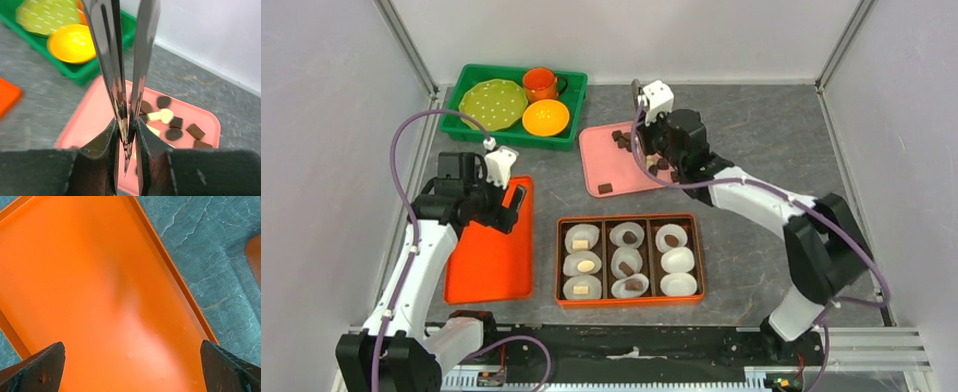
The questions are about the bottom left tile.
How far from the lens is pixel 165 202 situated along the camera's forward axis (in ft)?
0.84

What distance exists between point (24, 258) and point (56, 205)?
67 mm

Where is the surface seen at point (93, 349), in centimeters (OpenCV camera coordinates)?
(-4.2, 6.4, 28.4)

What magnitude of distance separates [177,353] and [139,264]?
107 mm

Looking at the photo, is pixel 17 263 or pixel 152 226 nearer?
pixel 152 226

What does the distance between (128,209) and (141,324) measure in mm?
121

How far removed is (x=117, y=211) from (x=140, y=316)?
0.366ft

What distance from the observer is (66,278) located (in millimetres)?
277

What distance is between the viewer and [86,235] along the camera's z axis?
269 mm

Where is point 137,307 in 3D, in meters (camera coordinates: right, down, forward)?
(0.008, 0.015, 0.272)

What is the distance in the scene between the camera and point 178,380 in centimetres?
27.8

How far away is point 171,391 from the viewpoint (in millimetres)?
280

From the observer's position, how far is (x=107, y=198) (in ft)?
0.86

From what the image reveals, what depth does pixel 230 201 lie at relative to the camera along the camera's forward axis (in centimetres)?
24.9

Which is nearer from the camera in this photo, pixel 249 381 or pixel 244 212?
pixel 249 381

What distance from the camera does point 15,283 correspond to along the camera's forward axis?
0.28m

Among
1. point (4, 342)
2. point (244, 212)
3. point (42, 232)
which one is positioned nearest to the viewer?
point (244, 212)

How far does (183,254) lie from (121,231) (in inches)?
2.67

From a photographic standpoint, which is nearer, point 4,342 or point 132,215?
point 132,215

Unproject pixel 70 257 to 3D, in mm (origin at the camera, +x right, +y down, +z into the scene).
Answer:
(-64, -39, 274)

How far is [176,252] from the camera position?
261mm

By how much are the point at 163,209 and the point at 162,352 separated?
0.497 feet

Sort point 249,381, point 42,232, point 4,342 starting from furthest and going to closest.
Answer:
point 4,342 → point 42,232 → point 249,381
